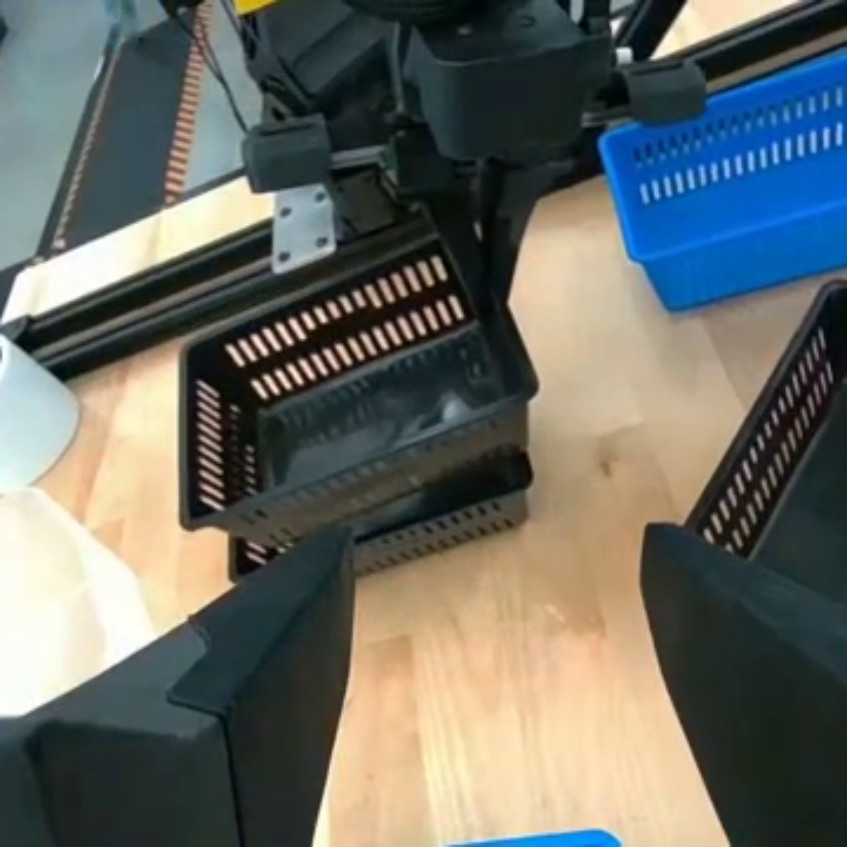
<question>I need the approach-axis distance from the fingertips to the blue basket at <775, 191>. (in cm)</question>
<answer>Roughly 37.9 cm ahead of the tips.</answer>
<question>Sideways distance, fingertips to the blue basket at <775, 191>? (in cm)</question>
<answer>My estimate is 19.6 cm right.</answer>
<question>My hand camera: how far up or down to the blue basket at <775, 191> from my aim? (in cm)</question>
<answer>Moving 3.6 cm up aligns it.</answer>
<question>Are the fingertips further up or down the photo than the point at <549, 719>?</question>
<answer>The fingertips are further up in the photo.</answer>
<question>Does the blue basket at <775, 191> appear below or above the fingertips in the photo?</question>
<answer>In the photo, the blue basket at <775, 191> is above the fingertips.</answer>
